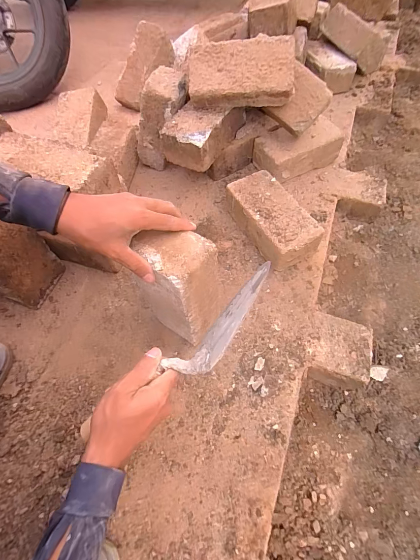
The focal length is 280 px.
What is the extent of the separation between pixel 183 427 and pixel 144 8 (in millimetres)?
2086

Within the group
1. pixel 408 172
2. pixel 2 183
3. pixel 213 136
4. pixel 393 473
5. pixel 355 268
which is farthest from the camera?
pixel 408 172

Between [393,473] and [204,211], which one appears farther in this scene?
[204,211]

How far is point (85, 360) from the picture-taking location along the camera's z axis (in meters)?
0.51

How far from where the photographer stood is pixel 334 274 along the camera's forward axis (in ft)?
2.19

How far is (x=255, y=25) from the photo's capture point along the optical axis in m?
0.74

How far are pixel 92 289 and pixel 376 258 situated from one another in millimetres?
657

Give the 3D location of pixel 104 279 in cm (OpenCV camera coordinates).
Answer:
(-22.1, -0.2, 59.3)

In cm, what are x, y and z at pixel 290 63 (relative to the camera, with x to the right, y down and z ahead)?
(15.5, -41.7, 53.5)

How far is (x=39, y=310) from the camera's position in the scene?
1.859 feet

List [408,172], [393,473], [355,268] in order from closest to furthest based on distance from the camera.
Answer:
[393,473] → [355,268] → [408,172]

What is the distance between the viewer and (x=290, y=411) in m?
0.45

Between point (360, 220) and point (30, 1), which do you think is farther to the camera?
point (30, 1)

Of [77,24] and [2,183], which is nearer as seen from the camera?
[2,183]

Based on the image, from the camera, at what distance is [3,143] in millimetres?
475

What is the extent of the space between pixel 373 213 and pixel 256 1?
795mm

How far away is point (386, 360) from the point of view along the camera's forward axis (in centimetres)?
55.4

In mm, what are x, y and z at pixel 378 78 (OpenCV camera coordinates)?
(583, -701, 966)

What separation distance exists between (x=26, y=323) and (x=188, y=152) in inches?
18.72

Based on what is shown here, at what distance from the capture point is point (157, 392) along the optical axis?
1.044 feet

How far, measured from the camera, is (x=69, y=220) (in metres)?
0.30

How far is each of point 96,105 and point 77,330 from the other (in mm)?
594

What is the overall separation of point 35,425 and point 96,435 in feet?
0.80
